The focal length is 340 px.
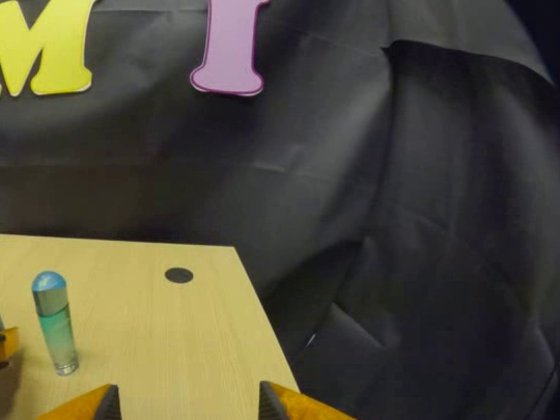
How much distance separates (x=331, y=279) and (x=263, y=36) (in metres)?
0.781

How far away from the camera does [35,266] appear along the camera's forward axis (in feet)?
1.616

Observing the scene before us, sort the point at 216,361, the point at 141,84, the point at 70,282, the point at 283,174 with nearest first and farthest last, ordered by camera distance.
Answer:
the point at 216,361, the point at 70,282, the point at 141,84, the point at 283,174

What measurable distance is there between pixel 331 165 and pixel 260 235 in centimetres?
27.6

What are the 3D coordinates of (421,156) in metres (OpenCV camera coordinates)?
(0.384, -0.167, 0.805)

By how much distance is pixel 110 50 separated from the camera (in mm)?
529

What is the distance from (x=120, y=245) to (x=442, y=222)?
0.777 m

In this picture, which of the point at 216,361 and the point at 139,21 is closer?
the point at 216,361

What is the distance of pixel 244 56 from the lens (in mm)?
633

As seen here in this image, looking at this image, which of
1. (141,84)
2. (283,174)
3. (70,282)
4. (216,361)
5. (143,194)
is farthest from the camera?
(283,174)

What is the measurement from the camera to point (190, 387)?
332 millimetres

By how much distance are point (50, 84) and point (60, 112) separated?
0.258ft

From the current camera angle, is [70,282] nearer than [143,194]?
Yes

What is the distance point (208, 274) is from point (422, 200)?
1.902 ft

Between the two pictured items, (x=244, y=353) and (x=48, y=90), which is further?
(x=48, y=90)

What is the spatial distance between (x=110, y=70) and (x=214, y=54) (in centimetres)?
21.5

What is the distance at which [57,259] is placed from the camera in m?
0.537

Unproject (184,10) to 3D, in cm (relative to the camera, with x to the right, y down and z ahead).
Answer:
(-16.0, -48.6, 55.1)

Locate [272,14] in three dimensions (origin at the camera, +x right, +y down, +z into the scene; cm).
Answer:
(2.1, -51.6, 63.5)

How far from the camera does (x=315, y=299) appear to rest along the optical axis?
0.999 m

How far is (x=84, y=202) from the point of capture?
25.01 inches

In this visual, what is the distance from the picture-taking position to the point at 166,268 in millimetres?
609

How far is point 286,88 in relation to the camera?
2.380ft
